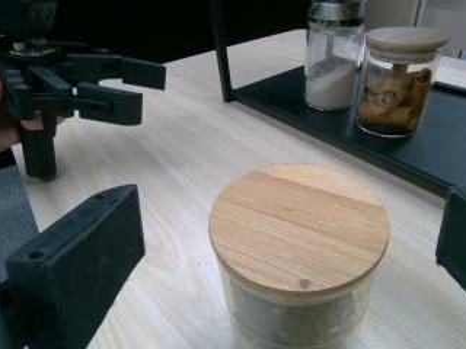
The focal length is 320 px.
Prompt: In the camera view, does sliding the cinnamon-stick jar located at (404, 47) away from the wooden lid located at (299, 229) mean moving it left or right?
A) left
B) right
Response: B

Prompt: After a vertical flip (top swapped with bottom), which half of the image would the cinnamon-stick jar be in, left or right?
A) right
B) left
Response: A

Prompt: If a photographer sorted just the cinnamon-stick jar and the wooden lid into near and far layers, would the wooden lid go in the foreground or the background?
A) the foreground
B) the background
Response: A

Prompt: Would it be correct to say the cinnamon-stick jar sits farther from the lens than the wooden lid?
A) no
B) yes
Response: B

